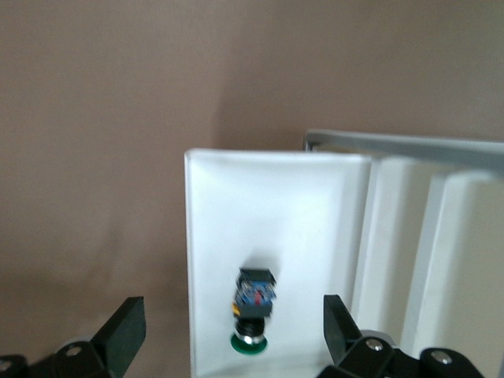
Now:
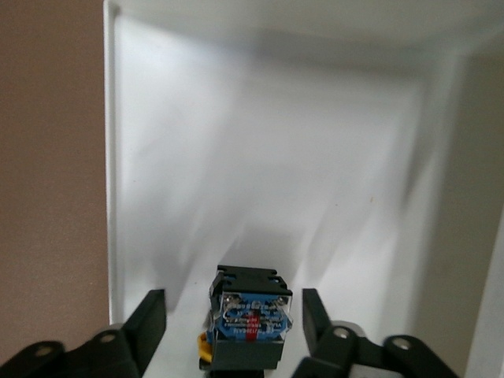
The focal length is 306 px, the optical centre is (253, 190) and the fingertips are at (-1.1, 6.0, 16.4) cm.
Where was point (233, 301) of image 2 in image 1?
[247, 285]
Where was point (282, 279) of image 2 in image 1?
[271, 273]
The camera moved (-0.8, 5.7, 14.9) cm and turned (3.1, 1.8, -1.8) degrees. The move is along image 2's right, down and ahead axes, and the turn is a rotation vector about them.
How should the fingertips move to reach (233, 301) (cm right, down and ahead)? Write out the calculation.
In image 1: (247, 285)
Lens distortion: small
With the camera's turn undone = (247, 285) rotated by (-3.1, -1.8, 1.8) degrees = (234, 303)
Parallax in y = 303 − 301 = 2 px, too small to triangulate
Depth by eye ≈ 13.3 cm
Right of the camera = (x − centre x) × depth ÷ focal length = (233 − 253) × 13.3 ÷ 306 = -0.9 cm
Down from the camera = (y − centre y) × depth ÷ focal length = (301 − 190) × 13.3 ÷ 306 = 4.8 cm
Offset = (right, down, depth) − fingertips = (-0.9, 4.8, 13.3) − (-1.1, 6.0, 16.4) = (0.2, -1.2, -3.1) cm
Between the fingers? maybe
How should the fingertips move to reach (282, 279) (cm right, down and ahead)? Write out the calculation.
In image 1: (271, 273)
Lens distortion: small
With the camera's turn undone = (271, 273) rotated by (-3.1, -1.8, 1.8) degrees = (259, 291)
Parallax in x = 259 − 282 = -23 px
Pixels from centre = 259 − 253 = 6 px
Depth = (focal length × move right − pixels from centre × move ahead) ÷ parallax = (306 × (-0.8) − 6 × 14.9) ÷ (-23) = (-244.8 − 89.4) ÷ (-23) = -334.2 ÷ (-23) = 14.5 cm
Right of the camera = (x − centre x) × depth ÷ focal length = (282 − 253) × 14.5 ÷ 306 = 1.4 cm
Down from the camera = (y − centre y) × depth ÷ focal length = (279 − 190) × 14.5 ÷ 306 = 4.2 cm
Offset = (right, down, depth) − fingertips = (1.4, 4.2, 14.5) − (-1.1, 6.0, 16.4) = (2.5, -1.8, -1.9) cm
Between the fingers? no
